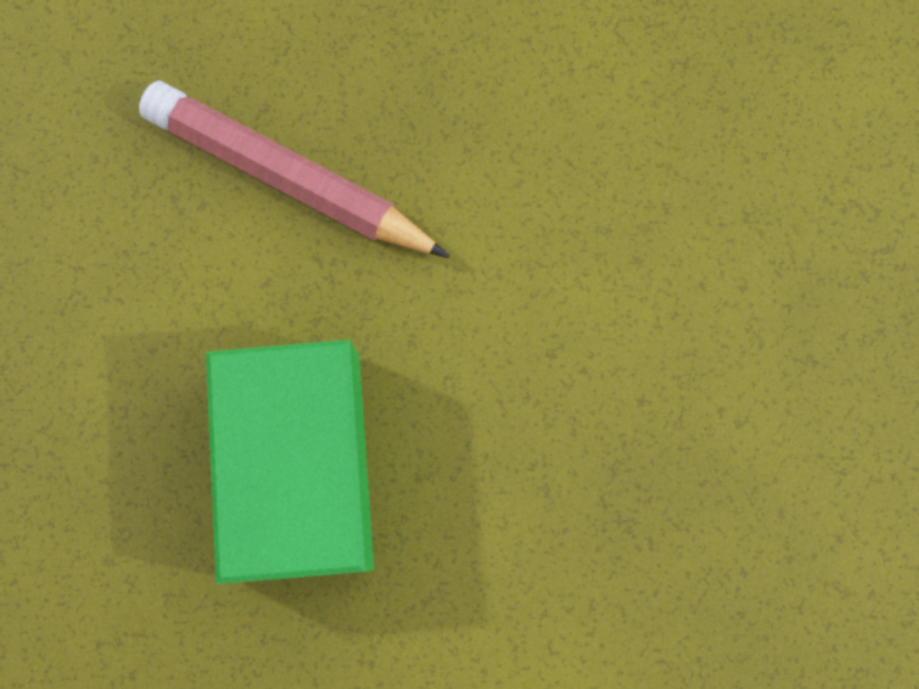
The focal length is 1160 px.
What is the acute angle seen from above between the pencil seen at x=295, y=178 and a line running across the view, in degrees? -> 29 deg.
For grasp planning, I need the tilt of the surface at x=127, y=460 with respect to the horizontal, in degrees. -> 0 deg.
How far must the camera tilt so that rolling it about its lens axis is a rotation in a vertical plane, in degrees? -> 80 deg.
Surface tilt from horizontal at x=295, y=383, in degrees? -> 0 deg.
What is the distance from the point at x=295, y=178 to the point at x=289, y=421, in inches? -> 2.6 inches.
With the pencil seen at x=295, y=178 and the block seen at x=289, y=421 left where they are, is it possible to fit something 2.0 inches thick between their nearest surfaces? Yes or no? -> No.
